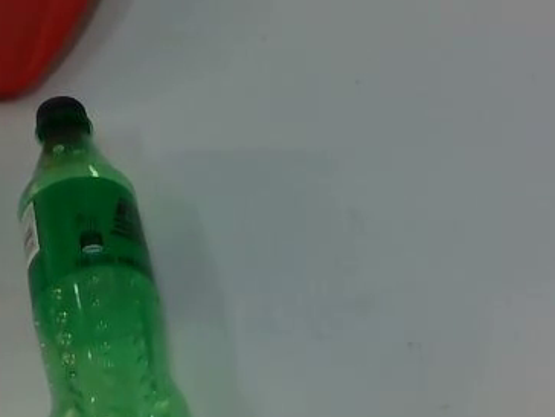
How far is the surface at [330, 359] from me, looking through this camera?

Roughly 0.457 meters

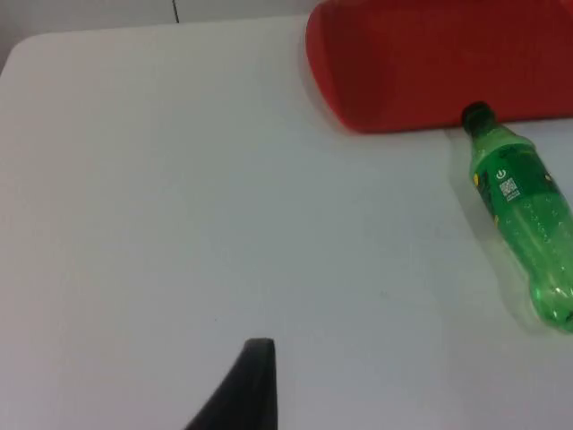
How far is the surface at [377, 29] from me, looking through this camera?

Roughly 0.708 meters

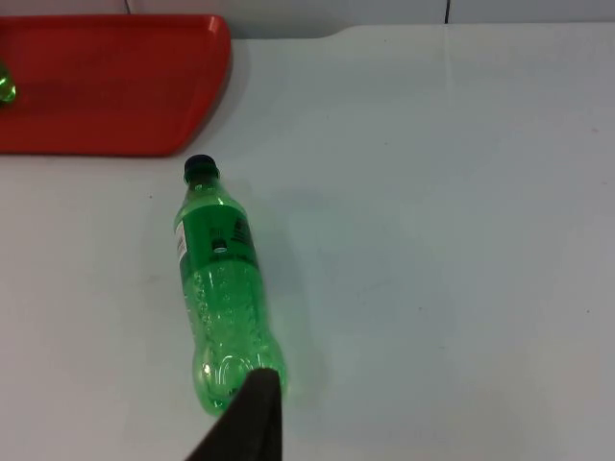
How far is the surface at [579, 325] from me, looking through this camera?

Roughly 0.445 meters

